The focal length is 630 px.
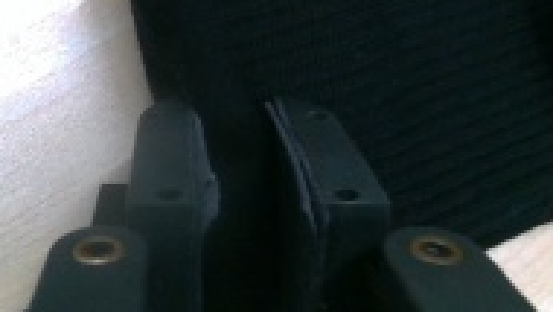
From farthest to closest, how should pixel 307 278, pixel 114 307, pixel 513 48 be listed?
1. pixel 513 48
2. pixel 307 278
3. pixel 114 307

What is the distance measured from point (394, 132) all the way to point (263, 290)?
0.110 feet

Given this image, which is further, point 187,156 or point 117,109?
point 117,109

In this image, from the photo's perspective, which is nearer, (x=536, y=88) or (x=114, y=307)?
(x=114, y=307)

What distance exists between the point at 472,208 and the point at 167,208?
0.186ft

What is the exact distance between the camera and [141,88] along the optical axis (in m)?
0.120

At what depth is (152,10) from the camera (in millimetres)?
97

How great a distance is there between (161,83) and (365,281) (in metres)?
0.045

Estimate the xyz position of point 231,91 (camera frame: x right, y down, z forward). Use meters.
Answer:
(-0.007, -0.010, 0.097)

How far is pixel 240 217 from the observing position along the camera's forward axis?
0.307 ft

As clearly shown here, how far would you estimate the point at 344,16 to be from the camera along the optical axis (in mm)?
105

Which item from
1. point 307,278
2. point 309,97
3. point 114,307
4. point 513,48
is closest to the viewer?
point 114,307

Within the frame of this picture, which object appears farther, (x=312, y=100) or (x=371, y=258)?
(x=312, y=100)

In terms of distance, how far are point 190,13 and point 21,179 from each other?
0.143 ft

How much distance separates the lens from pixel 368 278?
0.259 ft

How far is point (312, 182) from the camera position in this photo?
0.081 meters

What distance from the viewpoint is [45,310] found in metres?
0.060

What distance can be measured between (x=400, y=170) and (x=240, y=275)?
3.2 cm

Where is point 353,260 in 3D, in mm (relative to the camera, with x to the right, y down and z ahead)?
(9, 12, 78)

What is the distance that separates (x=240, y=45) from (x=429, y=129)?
0.035 m

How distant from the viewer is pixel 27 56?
0.111 meters

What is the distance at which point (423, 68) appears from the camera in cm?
11.2

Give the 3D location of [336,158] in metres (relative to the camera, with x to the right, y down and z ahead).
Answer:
(0.007, 0.000, 0.085)
